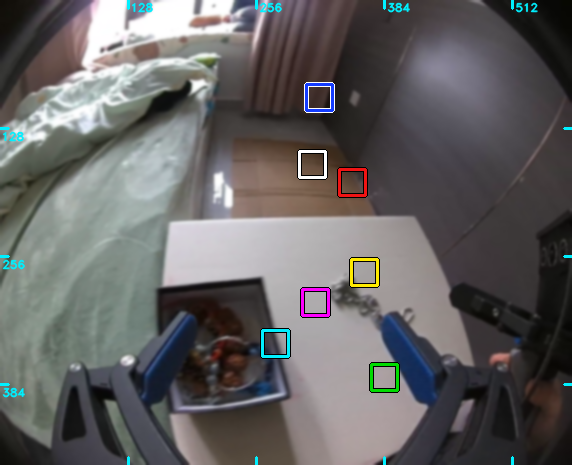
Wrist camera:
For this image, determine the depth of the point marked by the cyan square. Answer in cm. 17.2 centimetres
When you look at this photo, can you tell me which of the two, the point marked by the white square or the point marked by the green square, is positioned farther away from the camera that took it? the point marked by the white square
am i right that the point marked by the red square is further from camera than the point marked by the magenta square yes
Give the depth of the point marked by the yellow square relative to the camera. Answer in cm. 29.9 centimetres
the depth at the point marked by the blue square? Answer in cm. 132.0 centimetres
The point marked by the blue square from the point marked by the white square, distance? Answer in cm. 66.0 centimetres
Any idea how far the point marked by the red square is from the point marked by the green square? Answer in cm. 107.4 centimetres
